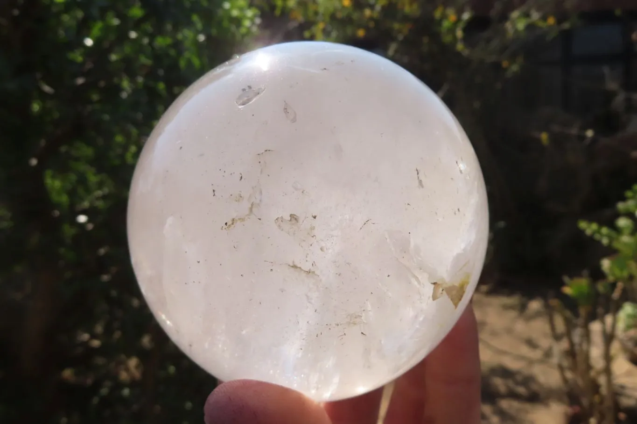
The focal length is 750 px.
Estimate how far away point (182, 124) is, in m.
0.173
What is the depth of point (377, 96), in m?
0.171
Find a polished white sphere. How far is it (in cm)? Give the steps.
Location: (309, 221)
Edge pixels: (128, 211), (487, 231)
Size in the image = sqrt((487 - 128)**2 + (231 - 211)**2) = 360 px
Physical size ~ 8.0 cm
Depth = focal length * physical size / size in the image = 750 * 8.0 / 360 = 16.7 cm
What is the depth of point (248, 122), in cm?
16.7
